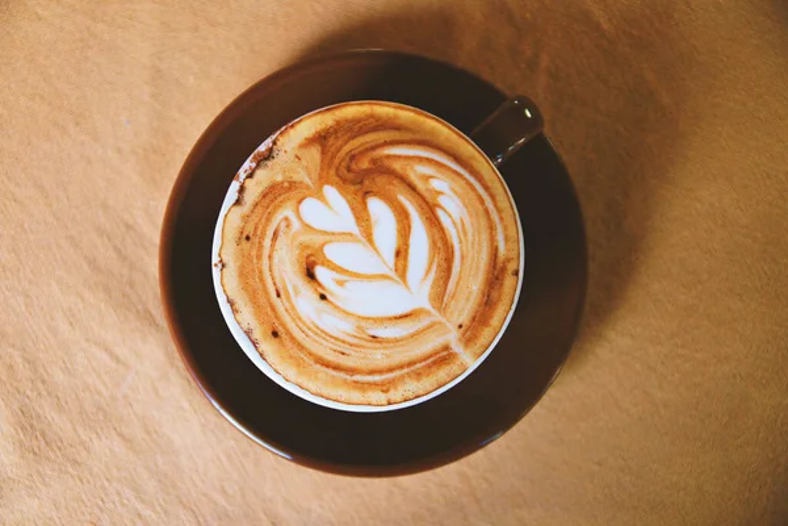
Can I get the width of the dark brown saucer? Answer in a sentence. Answer: It measures about 14.8 cm.
Can I get the width of the cup handle? Answer in a sentence. Answer: It measures about 1.4 cm.
Can I get the width of the cup rim? Answer in a sentence. Answer: It measures about 9.9 cm.
Can I get the width of the coffee cup at (372, 253)? Answer in a sentence. Answer: It measures about 9.9 cm.
Give me the depth of the cup handle. Answer in a sentence. Answer: The depth is 25.4 cm.
The coffee cup at (372, 253) — depth? Answer in a sentence. Answer: That's 25.2 cm.
